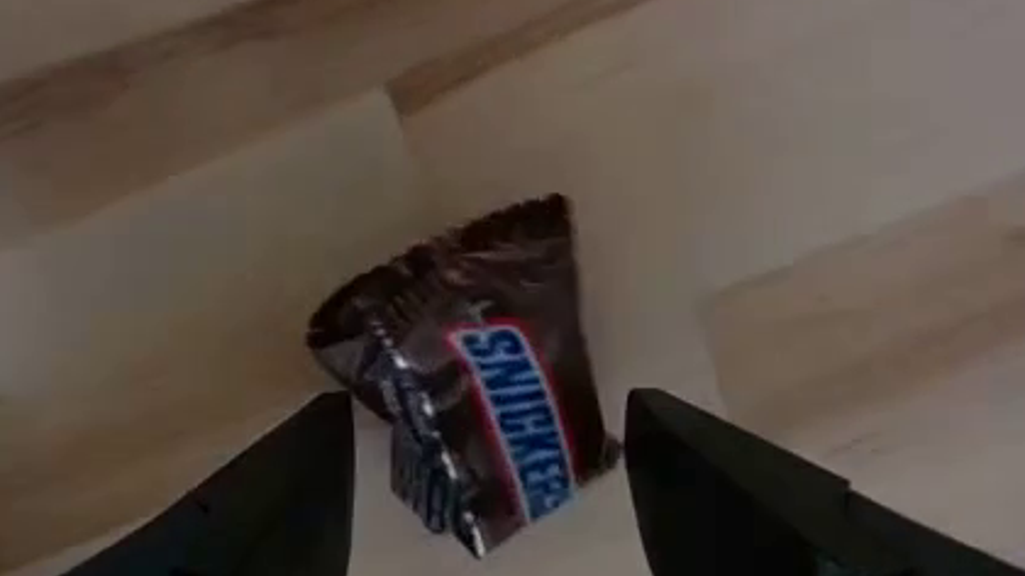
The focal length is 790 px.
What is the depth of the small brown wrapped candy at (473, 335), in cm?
10.5
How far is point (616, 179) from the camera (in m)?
0.110
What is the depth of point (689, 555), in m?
0.086
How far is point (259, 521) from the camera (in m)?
0.069
